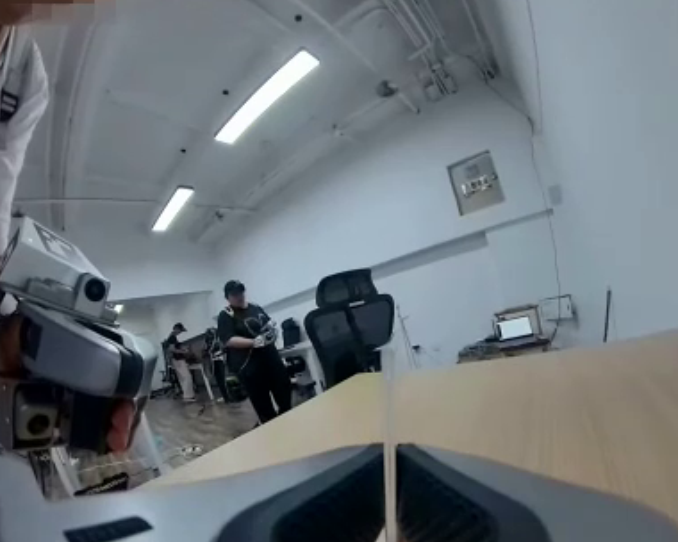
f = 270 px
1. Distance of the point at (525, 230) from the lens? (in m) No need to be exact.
2.07
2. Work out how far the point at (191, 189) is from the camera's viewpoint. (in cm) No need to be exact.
309
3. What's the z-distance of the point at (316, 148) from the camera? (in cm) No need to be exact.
333
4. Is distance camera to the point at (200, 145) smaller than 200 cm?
no
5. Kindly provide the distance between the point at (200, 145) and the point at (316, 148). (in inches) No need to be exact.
55
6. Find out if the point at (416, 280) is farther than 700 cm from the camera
no
